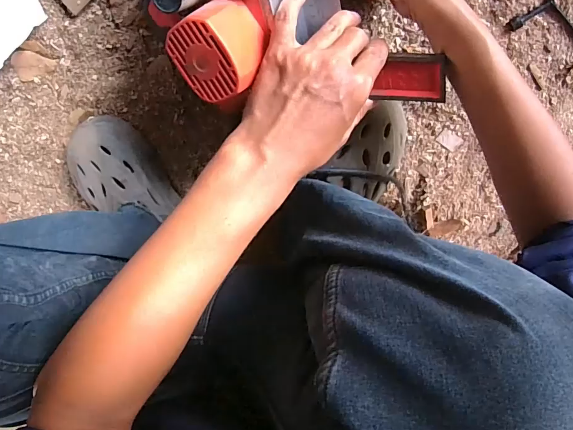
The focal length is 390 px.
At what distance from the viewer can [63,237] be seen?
0.32m

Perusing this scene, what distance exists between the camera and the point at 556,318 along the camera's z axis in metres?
0.12

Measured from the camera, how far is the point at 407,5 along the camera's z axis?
0.28 m

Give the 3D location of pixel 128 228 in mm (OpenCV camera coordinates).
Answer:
(-167, 16, 384)

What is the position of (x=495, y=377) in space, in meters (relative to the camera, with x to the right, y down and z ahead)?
(0.072, 0.056, 0.108)

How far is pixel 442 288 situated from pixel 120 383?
20.9 cm

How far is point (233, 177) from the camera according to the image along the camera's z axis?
26.4cm

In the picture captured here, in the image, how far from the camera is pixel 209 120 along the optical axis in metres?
0.43

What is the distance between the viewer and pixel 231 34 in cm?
25.4

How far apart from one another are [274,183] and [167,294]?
0.11 meters

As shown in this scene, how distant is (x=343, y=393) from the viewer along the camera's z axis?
0.14m

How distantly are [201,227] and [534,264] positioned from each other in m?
0.26

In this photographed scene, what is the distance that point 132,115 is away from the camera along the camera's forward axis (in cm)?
42.5

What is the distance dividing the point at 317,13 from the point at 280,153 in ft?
0.46

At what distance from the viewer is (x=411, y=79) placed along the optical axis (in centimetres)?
31.0

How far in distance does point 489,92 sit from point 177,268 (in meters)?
0.27

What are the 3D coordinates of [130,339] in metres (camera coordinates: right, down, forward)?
(-0.100, 0.085, 0.232)

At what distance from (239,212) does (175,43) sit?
0.14 metres
